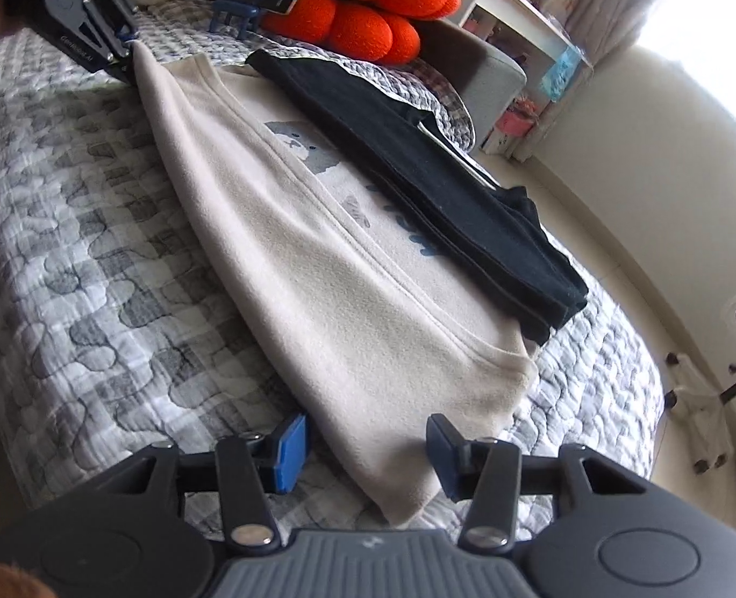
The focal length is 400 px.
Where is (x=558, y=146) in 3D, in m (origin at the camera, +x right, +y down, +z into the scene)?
(1.041, -0.853, 1.915)

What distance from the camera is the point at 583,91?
170.9cm

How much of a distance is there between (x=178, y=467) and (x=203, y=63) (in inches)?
13.74

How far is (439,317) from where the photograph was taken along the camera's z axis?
221mm

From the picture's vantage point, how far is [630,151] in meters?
1.633

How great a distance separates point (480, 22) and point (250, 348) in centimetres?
186.5

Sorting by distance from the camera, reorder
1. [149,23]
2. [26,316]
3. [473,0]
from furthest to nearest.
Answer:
[473,0] → [149,23] → [26,316]

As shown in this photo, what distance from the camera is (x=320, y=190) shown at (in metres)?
0.254

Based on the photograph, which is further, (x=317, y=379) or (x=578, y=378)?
(x=578, y=378)

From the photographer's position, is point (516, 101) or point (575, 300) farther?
point (516, 101)

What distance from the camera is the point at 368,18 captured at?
550 millimetres

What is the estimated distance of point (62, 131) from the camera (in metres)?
0.207

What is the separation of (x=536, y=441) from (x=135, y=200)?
0.897 ft

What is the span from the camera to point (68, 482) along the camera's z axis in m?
0.108

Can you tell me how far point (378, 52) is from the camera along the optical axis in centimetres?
58.9

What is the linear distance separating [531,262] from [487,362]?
14.7 cm

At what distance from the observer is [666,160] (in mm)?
1505

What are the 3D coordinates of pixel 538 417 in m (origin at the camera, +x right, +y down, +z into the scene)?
(0.104, 0.071, 0.221)

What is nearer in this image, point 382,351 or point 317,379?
point 317,379

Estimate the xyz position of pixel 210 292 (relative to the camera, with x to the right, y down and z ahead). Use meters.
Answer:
(-0.076, -0.004, 0.184)

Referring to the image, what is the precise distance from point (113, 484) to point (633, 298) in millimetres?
2073

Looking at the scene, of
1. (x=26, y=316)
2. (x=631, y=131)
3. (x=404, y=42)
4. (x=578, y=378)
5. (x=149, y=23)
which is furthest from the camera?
(x=631, y=131)

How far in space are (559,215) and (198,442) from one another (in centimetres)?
200.7
